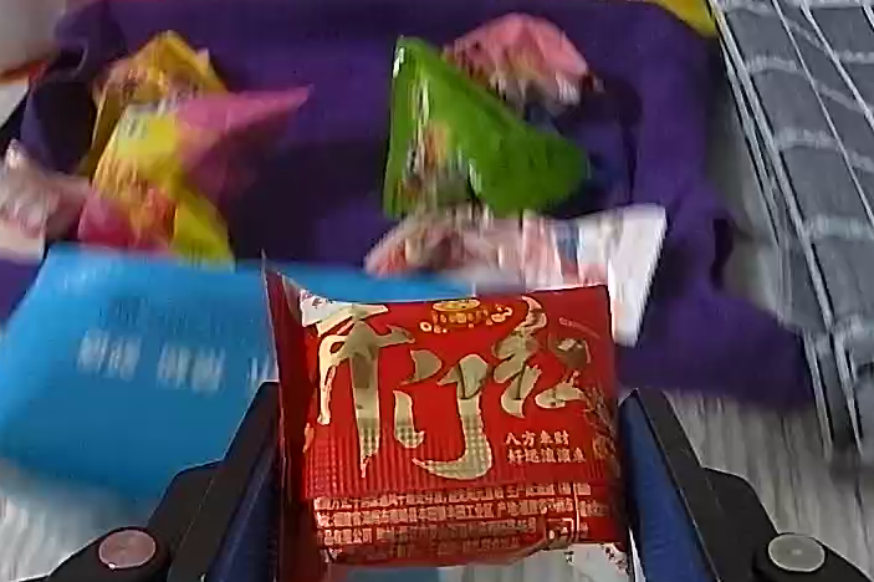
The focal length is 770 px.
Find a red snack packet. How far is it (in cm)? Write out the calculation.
Position in the image: (448, 422)
Edge pixels: (283, 454), (616, 446)
Apparent size = sqrt((616 - 283)^2 + (454 - 446)^2) = 333 px
Real size ≈ 4.6 cm
Depth = focal length * real size / apparent size = 770 * 4.6 / 333 = 10.6 cm
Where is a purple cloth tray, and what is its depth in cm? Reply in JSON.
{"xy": [323, 61], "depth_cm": 40.5}
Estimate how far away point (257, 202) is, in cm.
33.6
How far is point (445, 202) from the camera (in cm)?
28.9
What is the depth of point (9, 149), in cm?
33.7
